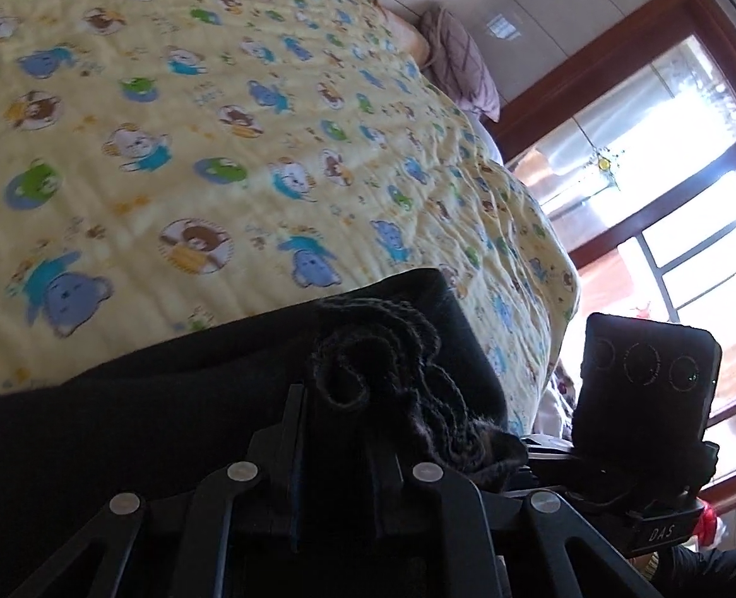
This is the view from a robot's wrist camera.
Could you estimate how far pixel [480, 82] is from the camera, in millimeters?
1249 millimeters
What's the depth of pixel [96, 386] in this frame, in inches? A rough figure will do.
4 inches
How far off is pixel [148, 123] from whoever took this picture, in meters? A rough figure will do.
0.16 meters
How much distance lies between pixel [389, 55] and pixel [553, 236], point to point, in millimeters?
363 millimeters
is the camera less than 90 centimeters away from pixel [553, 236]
yep
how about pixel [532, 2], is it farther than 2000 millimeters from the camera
nope
